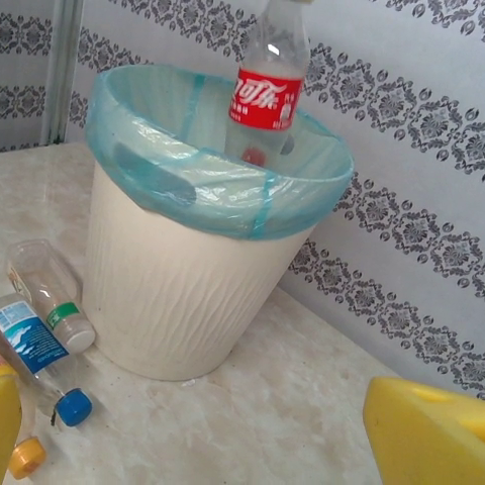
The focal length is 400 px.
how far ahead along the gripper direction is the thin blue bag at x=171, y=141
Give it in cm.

Roughly 23.6 cm.

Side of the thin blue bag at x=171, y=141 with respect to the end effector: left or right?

Left.

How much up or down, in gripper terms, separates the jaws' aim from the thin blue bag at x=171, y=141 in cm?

1.3 cm up.

